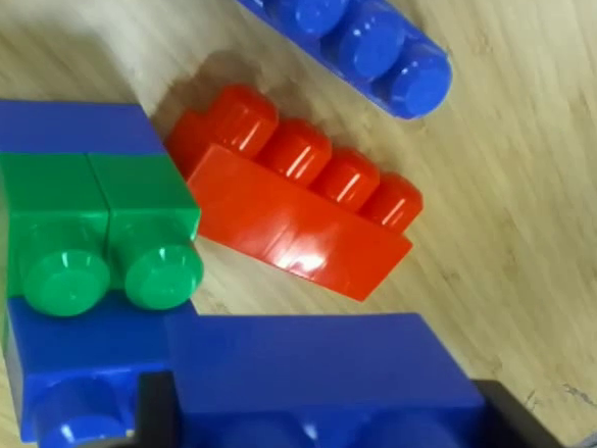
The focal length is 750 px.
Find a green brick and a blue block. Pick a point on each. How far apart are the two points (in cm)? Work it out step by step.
Green brick: at (153, 257), depth ~ 23.9 cm
Blue block: at (348, 390), depth ~ 15.2 cm
Gap across the image ~ 5.6 cm
Depth gap = 23.9 - 15.2 = 8.7 cm
Straight-line distance = sqrt(gap across the image**2 + depth gap**2) = sqrt(5.6**2 + 8.7**2) = 10.3 cm
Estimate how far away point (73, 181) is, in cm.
24.8
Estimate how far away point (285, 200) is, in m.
0.318
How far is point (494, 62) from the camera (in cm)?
33.8
